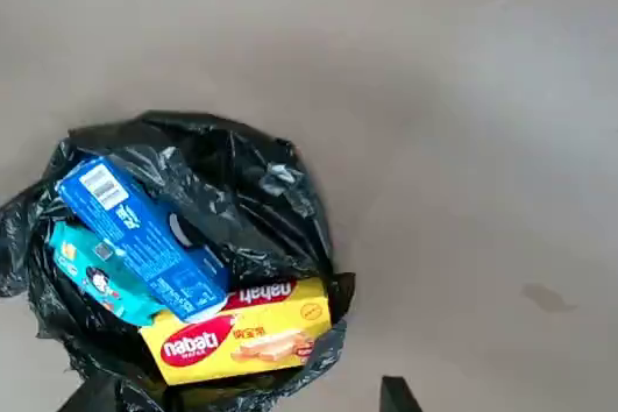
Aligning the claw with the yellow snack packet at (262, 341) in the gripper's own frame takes 0.4 inches left and 4.1 inches down.
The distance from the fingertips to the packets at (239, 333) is 13.2 inches.
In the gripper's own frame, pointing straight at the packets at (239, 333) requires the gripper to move down.
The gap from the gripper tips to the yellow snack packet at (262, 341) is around 13.3 inches.
